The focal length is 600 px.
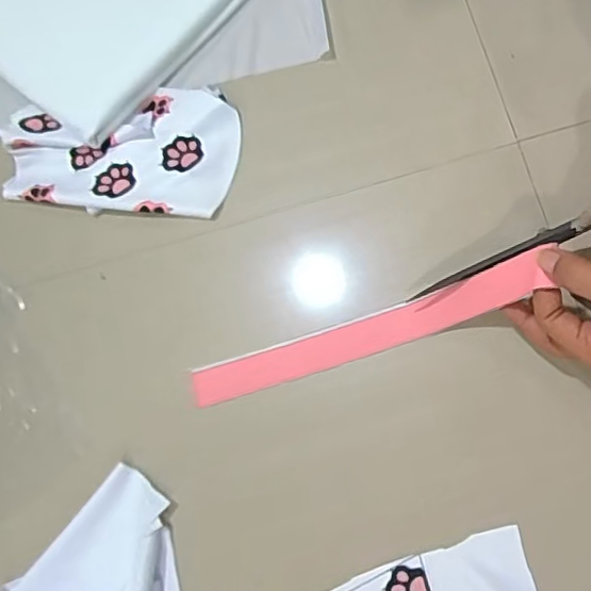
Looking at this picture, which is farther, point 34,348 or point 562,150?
point 34,348

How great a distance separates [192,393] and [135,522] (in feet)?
0.32

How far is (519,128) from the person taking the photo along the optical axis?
0.51 meters

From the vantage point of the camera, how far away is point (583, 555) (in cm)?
41.5

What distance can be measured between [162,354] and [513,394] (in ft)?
0.96

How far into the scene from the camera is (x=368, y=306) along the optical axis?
0.51 m

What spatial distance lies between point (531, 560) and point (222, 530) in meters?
0.23

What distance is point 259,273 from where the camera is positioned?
1.780 ft

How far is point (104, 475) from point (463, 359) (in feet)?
0.96

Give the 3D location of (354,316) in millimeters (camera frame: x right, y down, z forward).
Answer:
(52, 16, 509)

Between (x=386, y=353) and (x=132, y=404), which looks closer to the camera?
(x=386, y=353)

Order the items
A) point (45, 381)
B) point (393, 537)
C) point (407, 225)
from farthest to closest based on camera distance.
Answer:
point (45, 381) → point (407, 225) → point (393, 537)

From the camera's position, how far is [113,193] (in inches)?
22.95

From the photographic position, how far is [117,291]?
1.917ft

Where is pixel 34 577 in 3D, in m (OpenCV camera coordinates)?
(-0.175, 0.199, 0.523)

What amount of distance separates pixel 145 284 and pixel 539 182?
355 mm

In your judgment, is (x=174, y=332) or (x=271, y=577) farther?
(x=174, y=332)

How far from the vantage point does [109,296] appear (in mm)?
586

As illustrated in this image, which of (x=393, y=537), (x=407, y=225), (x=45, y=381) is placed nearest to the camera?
(x=393, y=537)

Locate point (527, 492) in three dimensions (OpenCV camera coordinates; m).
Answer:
(0.175, 0.147, 0.439)

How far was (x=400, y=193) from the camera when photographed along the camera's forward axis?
52.3cm

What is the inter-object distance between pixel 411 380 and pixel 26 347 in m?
0.33

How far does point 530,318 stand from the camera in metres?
0.42
